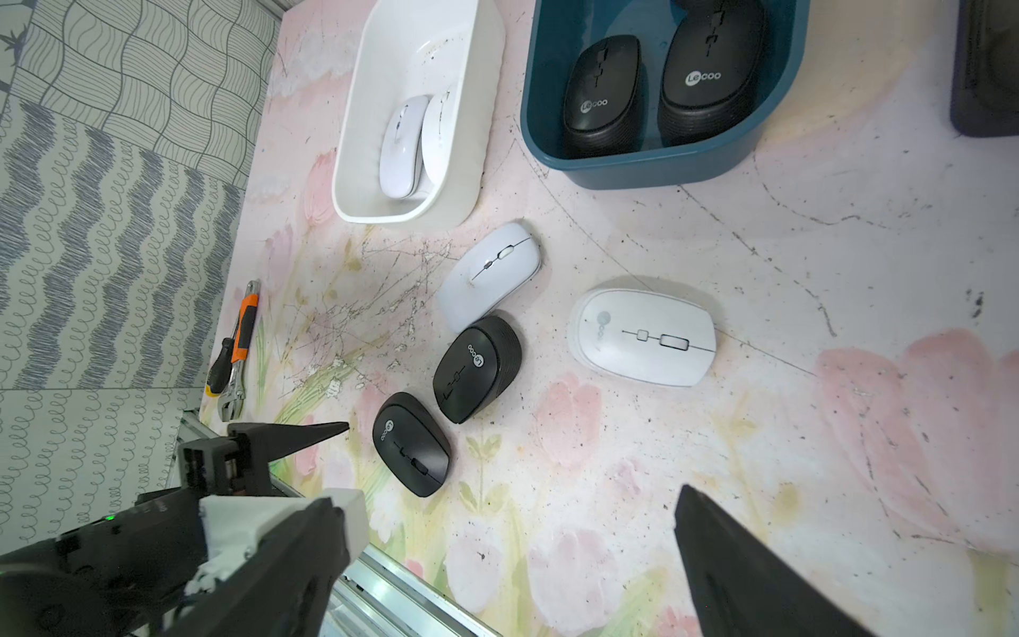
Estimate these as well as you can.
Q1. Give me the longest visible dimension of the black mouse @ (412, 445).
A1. around 0.089 meters

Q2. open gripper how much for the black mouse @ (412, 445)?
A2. around 0.061 meters

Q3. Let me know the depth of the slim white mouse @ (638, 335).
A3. around 0.235 meters

